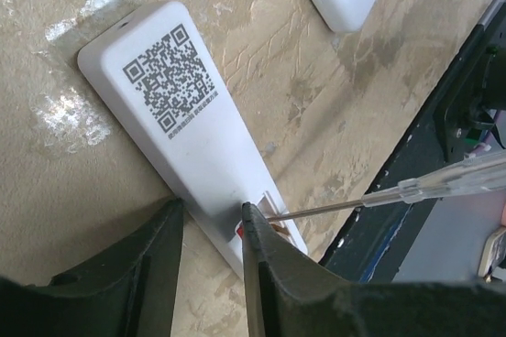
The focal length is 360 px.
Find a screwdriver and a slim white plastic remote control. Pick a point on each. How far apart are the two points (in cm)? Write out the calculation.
Screwdriver: pixel (493, 171), depth ≈ 12.2 cm
Slim white plastic remote control: pixel (148, 66), depth ≈ 10.8 cm
Difference in the image plane ≈ 12.0 cm
Depth difference = 12.2 - 10.8 = 1.4 cm
Distance = √(difference in the image plane² + depth difference²) = √(12.0² + 1.4²) = 12.1 cm
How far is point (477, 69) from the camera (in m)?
0.353
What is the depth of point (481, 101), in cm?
36.3
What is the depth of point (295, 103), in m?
0.193
